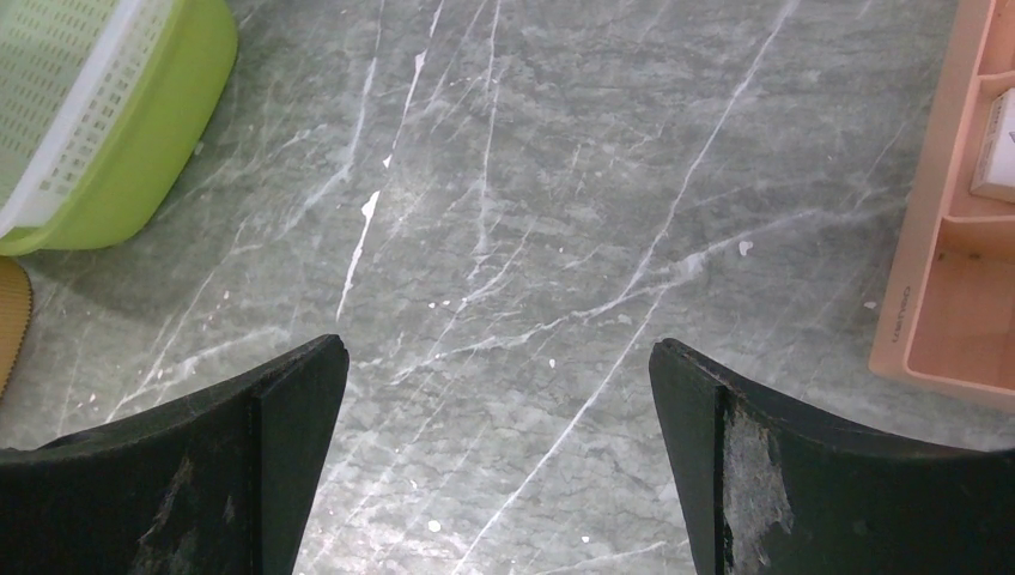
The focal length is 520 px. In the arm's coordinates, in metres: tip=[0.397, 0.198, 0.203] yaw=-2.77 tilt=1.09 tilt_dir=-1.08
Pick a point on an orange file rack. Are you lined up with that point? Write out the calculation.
Orange file rack: pixel (958, 276)
Going straight down, the gripper lands at: (578, 375)
Error right in the image ≈ 0.217 m
Error up in the image ≈ 0.054 m
Image right, in the arm's axes = (cos(yaw), sin(yaw)) = (cos(-2.77), sin(-2.77)) = (-0.932, -0.363)
Image up, in the arm's axes = (-sin(yaw), cos(yaw)) = (0.363, -0.932)
Move = error right × image right + error up × image up = 0.217 × (-0.932, -0.363) + 0.054 × (0.363, -0.932) = (-0.183, -0.129) m
Target = tip + move = (0.397, 0.198) + (-0.183, -0.129) = (0.214, 0.069) m
Length of the move = √((-0.183)² + (-0.129)²) = 0.224 m
Lined up (within 0.02 m)? 0.224 ≥ 0.02, so no
